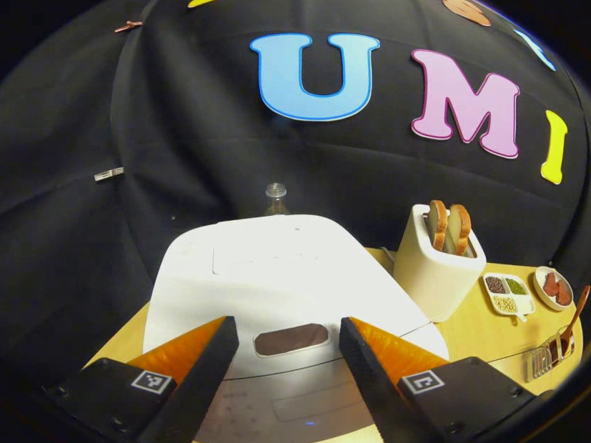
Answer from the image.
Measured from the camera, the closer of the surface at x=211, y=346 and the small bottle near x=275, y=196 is the surface at x=211, y=346.
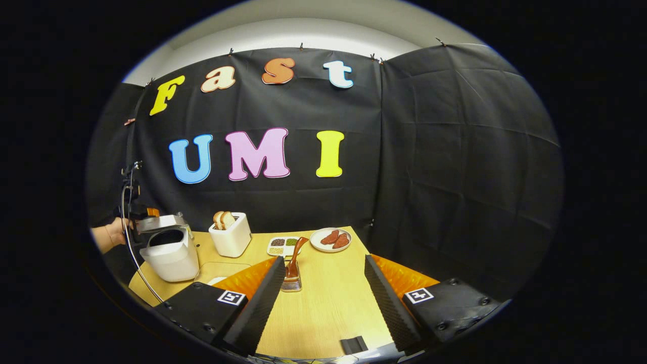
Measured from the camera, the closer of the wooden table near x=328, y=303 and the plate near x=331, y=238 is the wooden table.
